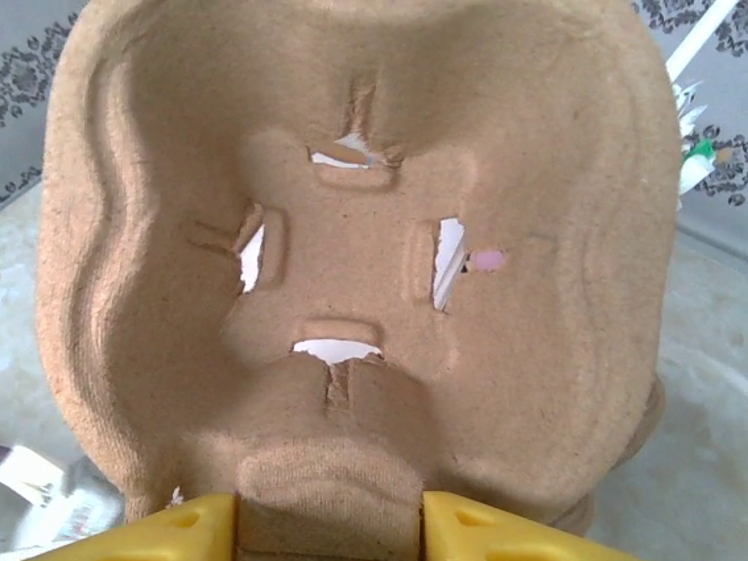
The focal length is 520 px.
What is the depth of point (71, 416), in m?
0.085
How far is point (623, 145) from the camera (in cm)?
8.6
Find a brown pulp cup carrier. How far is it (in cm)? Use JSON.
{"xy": [517, 119], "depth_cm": 10.2}
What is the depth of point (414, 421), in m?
0.102
